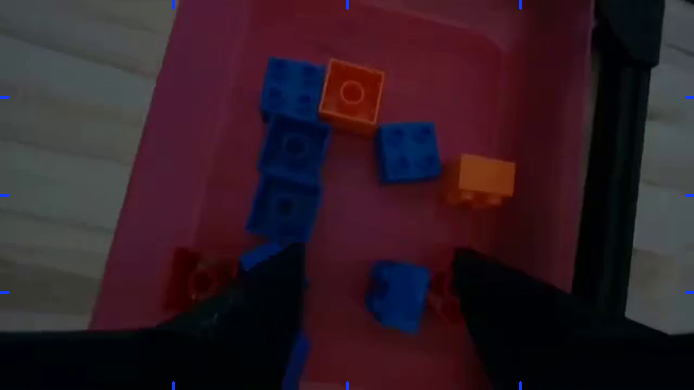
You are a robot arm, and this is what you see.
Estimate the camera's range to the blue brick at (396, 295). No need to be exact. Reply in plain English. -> In camera coordinates, the blue brick at (396, 295) has a depth of 18 centimetres.
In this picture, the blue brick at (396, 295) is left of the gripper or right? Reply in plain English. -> Relative to my fingers, the blue brick at (396, 295) is on my right.
